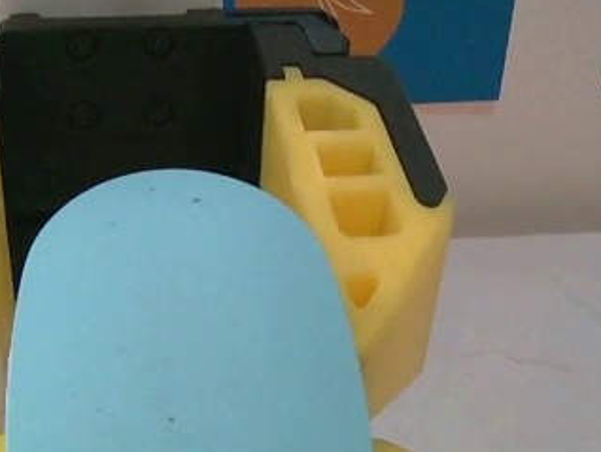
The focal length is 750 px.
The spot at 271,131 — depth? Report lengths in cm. Roughly 13.5 centimeters from the viewpoint.
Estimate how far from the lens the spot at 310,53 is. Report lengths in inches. It's 5.8 inches away.
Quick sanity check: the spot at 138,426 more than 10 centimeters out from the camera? No.
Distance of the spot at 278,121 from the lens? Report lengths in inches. 5.2 inches.
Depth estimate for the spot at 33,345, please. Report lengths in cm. Maybe 8.0 centimeters.
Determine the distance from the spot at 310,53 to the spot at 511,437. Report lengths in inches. Somewhere around 19.2 inches.
